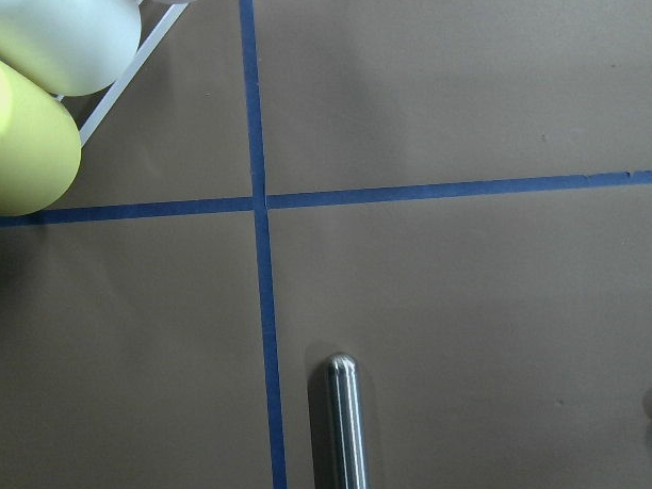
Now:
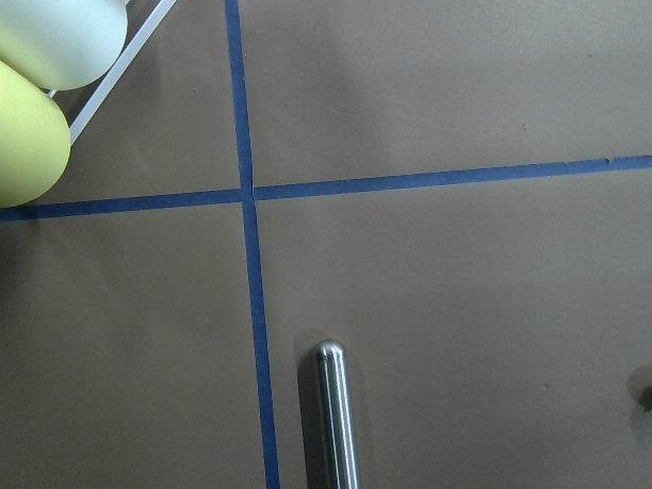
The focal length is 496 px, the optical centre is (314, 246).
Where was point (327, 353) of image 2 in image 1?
[339, 366]
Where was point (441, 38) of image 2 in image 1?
[461, 45]
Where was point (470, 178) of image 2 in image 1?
[487, 189]
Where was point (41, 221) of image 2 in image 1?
[48, 226]
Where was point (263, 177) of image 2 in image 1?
[276, 185]
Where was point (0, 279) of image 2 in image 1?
[6, 285]
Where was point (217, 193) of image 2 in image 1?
[229, 201]
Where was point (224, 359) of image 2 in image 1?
[233, 370]
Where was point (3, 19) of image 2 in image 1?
[15, 26]
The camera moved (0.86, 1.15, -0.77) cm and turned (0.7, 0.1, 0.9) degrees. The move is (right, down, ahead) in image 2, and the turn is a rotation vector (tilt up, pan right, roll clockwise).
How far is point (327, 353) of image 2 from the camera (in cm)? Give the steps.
In image 1: (339, 366)
Lens distortion: small
Corrected for the turn = (339, 366) rotated by (-0.7, -0.1, -0.9) degrees = (340, 372)
Shift in y = 372 - 353 = 19 px
Pixels from centre = 372 - 246 = 126 px
Depth = (focal length * move down - pixels from centre * move ahead) / shift = (496 * 1.15 - 126 * (-0.77)) / 19 = (570.4 - (-97.02)) / 19 = 667.42 / 19 = 35.1 cm
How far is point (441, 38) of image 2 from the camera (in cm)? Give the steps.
In image 1: (461, 45)
Lens distortion: small
Corrected for the turn = (461, 45) rotated by (-0.7, -0.1, -0.9) degrees = (456, 50)
Shift in x = 456 - 441 = 15 px
Pixels from centre = 456 - 314 = 142 px
Depth = (focal length * move right - pixels from centre * move ahead) / shift = (496 * 0.86 - 142 * (-0.77)) / 15 = (426.56 - (-109.34)) / 15 = 535.9 / 15 = 35.7 cm
